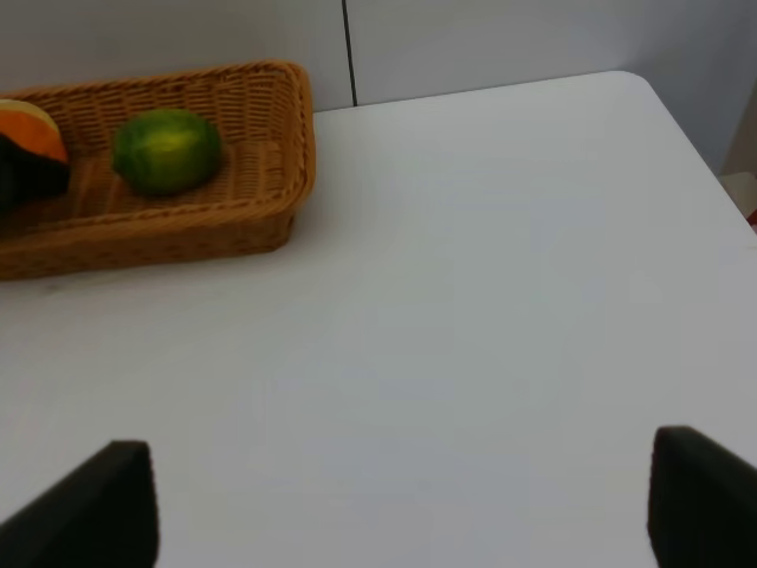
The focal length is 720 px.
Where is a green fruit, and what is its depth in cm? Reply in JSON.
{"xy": [167, 148], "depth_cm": 54.6}
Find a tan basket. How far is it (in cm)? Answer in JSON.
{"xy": [101, 225], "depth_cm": 49.2}
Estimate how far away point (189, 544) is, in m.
0.39
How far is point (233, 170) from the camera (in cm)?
60.5
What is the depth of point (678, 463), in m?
0.11
